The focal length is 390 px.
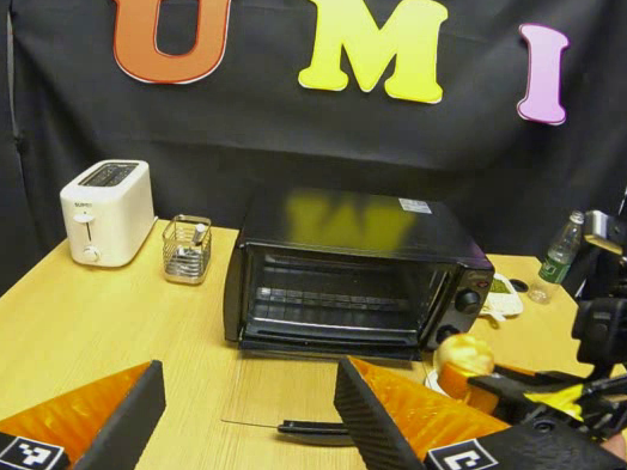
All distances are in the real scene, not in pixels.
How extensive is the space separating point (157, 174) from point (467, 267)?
2.247 feet

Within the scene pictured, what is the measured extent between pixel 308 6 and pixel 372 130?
0.34 meters

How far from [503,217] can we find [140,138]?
896mm

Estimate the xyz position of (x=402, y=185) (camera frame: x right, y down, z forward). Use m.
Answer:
(0.205, -0.123, 0.847)

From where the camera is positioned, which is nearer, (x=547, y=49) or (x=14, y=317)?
(x=14, y=317)

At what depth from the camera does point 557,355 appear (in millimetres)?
521

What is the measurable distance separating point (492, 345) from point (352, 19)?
29.40 inches

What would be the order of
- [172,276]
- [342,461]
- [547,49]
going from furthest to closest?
[547,49] > [172,276] > [342,461]

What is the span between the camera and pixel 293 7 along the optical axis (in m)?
0.66

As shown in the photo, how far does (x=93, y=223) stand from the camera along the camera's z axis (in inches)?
20.66

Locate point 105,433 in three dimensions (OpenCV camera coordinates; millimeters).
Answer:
(-55, 65, 82)

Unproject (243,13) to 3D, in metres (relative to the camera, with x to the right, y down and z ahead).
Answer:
(-0.132, -0.522, 0.663)

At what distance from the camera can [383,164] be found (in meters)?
0.82

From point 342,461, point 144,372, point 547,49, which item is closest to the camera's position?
point 144,372

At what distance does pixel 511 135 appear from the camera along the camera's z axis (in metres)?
0.80

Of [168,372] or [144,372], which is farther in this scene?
[168,372]

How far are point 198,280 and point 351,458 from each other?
379 mm

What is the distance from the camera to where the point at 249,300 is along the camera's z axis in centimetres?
45.2

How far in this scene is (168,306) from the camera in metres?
0.53

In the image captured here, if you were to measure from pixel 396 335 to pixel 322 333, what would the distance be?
10.2cm

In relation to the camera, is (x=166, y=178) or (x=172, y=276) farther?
(x=166, y=178)

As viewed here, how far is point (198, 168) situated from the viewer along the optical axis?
2.646 ft

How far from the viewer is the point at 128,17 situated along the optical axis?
626mm
